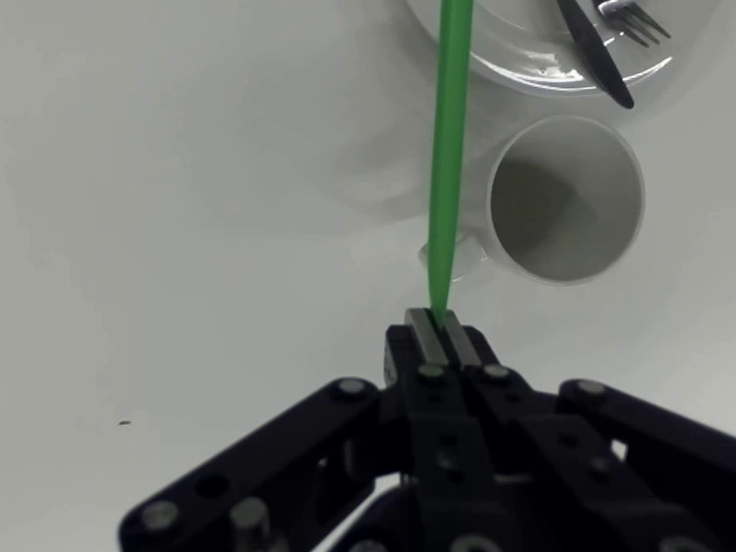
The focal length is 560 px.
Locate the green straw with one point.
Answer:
(449, 150)

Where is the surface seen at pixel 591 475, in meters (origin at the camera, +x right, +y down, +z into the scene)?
(0.036, 0.032, 0.092)

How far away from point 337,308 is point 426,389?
252 mm

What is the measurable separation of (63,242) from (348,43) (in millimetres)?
219

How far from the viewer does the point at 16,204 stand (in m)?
0.323

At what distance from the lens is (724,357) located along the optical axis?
17.29 inches

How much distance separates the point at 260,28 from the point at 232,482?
1.057 ft

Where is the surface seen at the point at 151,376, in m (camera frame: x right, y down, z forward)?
(-0.140, 0.065, 0.350)

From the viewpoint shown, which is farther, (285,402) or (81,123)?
(285,402)

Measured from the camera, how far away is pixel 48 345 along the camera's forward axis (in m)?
0.334

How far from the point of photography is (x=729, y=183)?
427mm

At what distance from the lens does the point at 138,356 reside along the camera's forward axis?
0.346 metres

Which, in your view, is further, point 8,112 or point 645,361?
point 645,361

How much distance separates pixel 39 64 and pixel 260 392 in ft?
0.801

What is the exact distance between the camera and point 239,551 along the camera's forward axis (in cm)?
8.4

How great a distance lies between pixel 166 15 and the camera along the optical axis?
0.334 meters

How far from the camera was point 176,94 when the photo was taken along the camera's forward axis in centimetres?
33.9

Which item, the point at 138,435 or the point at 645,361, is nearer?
the point at 138,435
